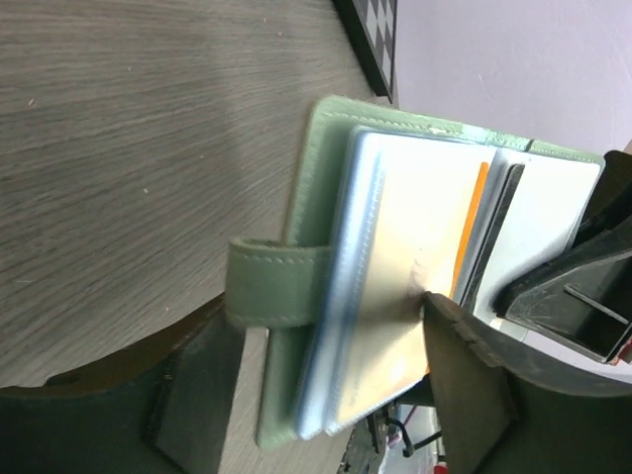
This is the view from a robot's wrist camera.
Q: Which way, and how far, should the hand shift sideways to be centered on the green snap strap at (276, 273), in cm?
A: left by 1.2
